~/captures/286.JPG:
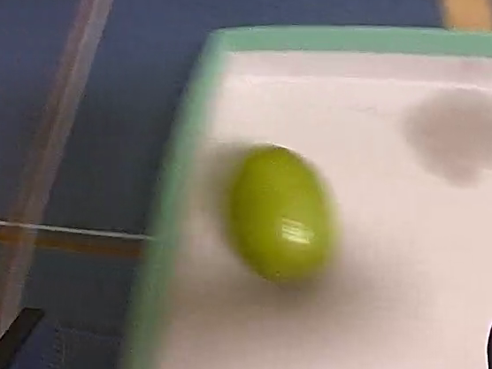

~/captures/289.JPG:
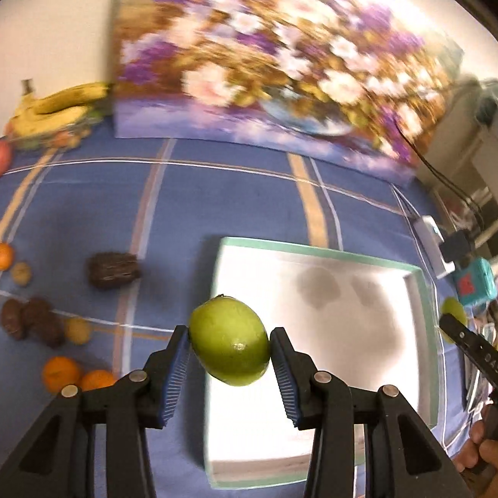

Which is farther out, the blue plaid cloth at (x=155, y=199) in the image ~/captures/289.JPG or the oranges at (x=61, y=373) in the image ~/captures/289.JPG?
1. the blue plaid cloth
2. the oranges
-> 1. the blue plaid cloth
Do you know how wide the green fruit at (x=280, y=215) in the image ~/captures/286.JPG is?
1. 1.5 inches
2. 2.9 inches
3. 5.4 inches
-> 1. 1.5 inches
